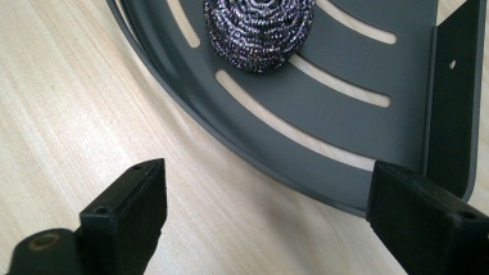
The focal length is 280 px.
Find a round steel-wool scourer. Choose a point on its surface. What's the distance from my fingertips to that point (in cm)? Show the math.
Where the fingertips would meet: pixel (261, 170), depth ~ 11.2 cm
Round steel-wool scourer: pixel (257, 28), depth ~ 14.2 cm
Forward = object depth - fingertip depth = 14.2 - 11.2 = 3.0 cm
Right of the fingertips ~ 0.0 cm
Down from the fingertips ~ -7.0 cm
Straight-line distance = sqrt(forward**2 + right**2 + down**2) = sqrt(3.0**2 + 0.0**2 + (-7.0)**2) = 7.6 cm
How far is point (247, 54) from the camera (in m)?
0.150
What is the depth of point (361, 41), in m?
0.174
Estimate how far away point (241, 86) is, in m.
0.175
